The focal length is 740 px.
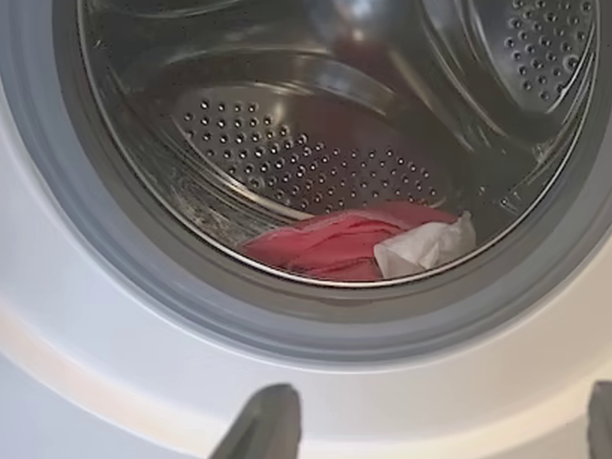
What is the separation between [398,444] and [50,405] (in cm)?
22.1

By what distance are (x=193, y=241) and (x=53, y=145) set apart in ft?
0.30

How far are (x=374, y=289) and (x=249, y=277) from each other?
0.271ft

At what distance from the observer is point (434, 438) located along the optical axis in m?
0.49

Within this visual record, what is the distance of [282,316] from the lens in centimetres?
47.2

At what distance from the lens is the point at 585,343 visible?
0.45 meters

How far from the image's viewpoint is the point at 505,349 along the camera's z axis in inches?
18.17

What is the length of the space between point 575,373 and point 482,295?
0.09 metres

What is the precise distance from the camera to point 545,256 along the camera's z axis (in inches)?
16.89

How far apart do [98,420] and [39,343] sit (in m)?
0.06

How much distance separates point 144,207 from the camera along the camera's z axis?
457mm

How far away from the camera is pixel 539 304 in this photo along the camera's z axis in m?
0.45

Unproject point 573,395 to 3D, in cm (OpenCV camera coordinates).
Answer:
(17.6, 10.9, 46.3)

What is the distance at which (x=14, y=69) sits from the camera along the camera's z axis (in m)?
0.41

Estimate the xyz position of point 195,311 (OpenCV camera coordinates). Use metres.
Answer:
(-0.066, 0.050, 0.469)

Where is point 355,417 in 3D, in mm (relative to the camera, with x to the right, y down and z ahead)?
(32, 126, 493)

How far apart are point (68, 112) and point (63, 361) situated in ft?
0.52

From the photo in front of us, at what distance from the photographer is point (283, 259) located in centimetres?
60.5
